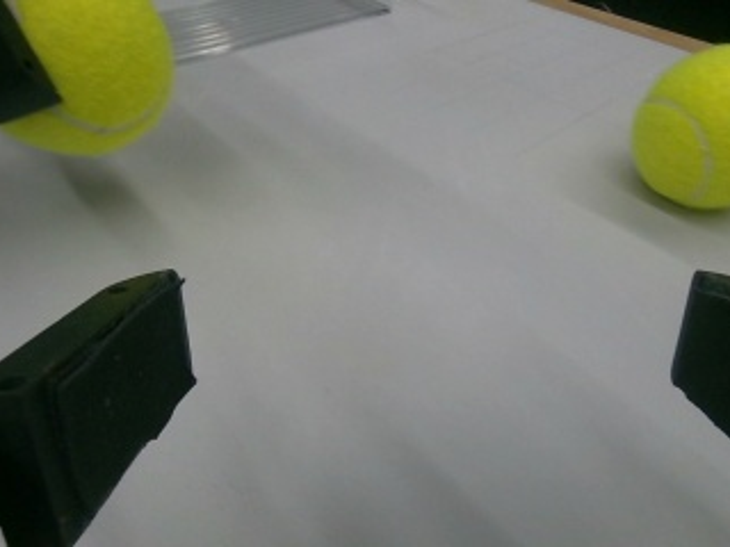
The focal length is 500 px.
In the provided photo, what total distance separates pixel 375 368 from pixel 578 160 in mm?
162

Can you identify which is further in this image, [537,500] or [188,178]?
[188,178]

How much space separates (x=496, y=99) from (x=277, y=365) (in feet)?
0.71

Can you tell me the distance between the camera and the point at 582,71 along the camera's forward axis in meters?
0.32

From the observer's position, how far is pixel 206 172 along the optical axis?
23.1 cm

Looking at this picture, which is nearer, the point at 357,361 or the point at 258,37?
the point at 357,361

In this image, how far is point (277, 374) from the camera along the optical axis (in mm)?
154

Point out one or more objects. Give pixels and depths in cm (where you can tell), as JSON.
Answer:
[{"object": "tray", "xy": [261, 17]}, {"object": "loose ball", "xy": [724, 126], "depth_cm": 17.6}]

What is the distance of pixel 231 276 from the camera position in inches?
7.23

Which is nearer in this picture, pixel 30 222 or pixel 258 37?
pixel 30 222

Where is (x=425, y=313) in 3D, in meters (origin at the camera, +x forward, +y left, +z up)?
(0.172, -0.021, -0.014)

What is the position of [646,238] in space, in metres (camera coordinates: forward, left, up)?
(0.202, -0.118, 0.015)

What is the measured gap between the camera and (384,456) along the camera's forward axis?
0.14 meters

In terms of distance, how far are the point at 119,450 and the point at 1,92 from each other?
11.9cm

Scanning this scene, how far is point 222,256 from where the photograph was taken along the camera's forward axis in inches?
7.54

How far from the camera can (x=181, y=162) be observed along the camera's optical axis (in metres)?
0.24

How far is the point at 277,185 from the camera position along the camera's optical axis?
8.84 inches

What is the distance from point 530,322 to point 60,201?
0.645ft
